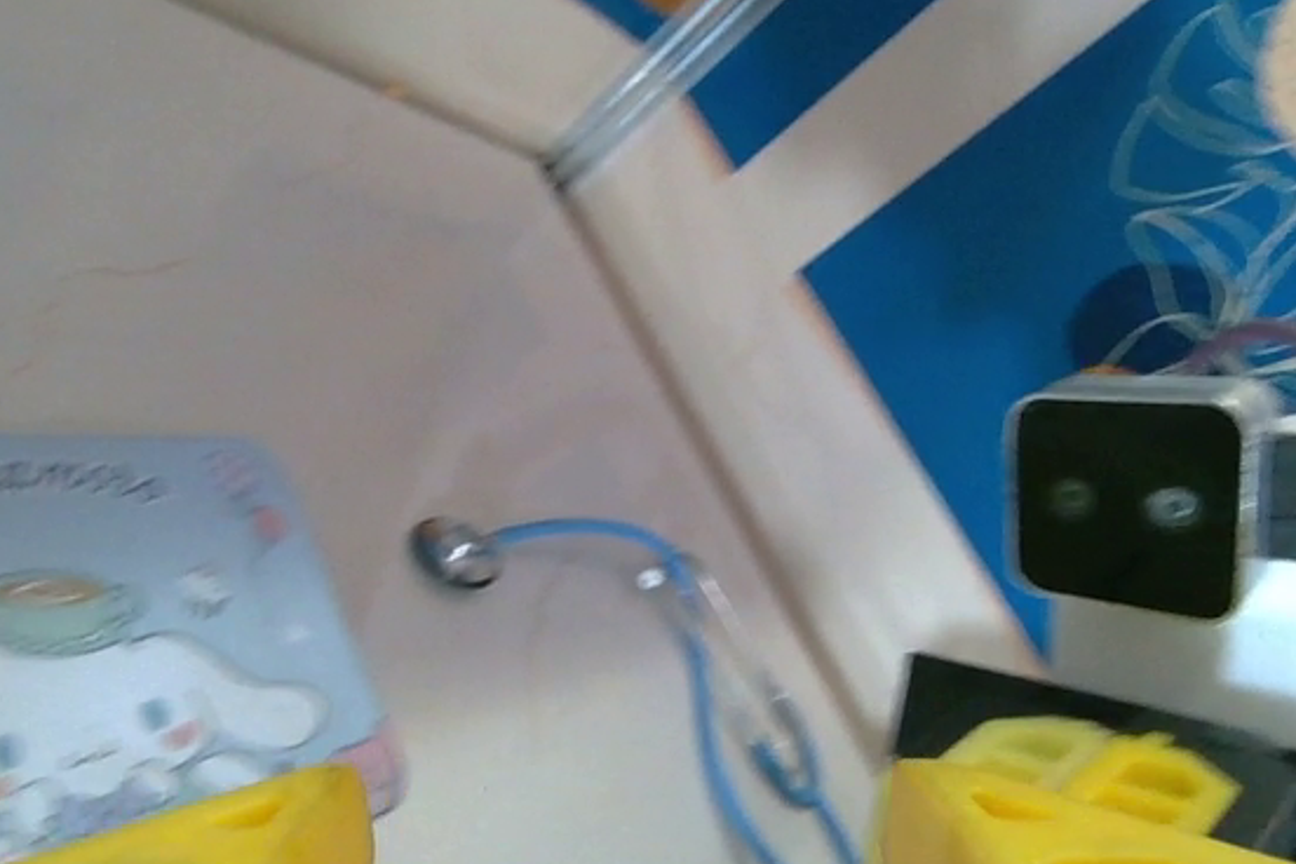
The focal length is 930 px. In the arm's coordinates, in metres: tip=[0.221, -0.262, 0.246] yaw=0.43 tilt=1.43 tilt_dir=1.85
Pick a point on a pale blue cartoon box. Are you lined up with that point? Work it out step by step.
Pale blue cartoon box: at (102, 621)
Where the gripper would land if lowered straight down: below the picture
Gap right in the picture ≈ -0.030 m
Gap up in the picture ≈ 0.107 m
Picture right, in the arm's axes = (cos(yaw), sin(yaw)) = (cos(0.43), sin(0.43)) = (0.909, 0.417)
Picture up, in the arm's axes = (-sin(yaw), cos(yaw)) = (-0.417, 0.909)
Move = gap right × picture right + gap up × picture up = -0.030 × (0.909, 0.417) + 0.107 × (-0.417, 0.909) = (-0.072, 0.085) m
Target = tip + move = (0.221, -0.262) + (-0.072, 0.085) = (0.149, -0.177) m
Distance to move = √((-0.072)² + 0.085²) = 0.111 m
Lined up (within 0.02 m)? 0.111 ≥ 0.02, so no
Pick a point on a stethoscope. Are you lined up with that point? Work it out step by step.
Stethoscope: at (456, 555)
Where the gripper would land if lowered straight down: below the picture
Gap right in the picture ≈ 0.100 m
Gap up in the picture ≈ 0.273 m
Picture right, in the arm's axes = (cos(yaw), sin(yaw)) = (cos(0.43), sin(0.43)) = (0.909, 0.417)
Picture up, in the arm's axes = (-sin(yaw), cos(yaw)) = (-0.417, 0.909)
Move = gap right × picture right + gap up × picture up = 0.100 × (0.909, 0.417) + 0.273 × (-0.417, 0.909) = (-0.023, 0.290) m
Target = tip + move = (0.221, -0.262) + (-0.023, 0.290) = (0.198, 0.028) m
Distance to move = √((-0.023)² + 0.290²) = 0.291 m
Lined up (within 0.02 m)? 0.291 ≥ 0.02, so no
